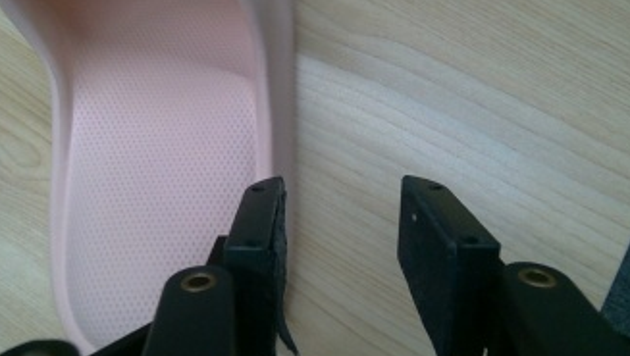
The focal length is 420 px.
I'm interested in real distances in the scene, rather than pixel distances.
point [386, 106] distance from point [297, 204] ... 58 mm
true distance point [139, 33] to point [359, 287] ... 136 mm
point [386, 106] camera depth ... 184 mm
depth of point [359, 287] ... 167 mm
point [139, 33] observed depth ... 170 mm
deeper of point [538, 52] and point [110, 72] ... point [538, 52]
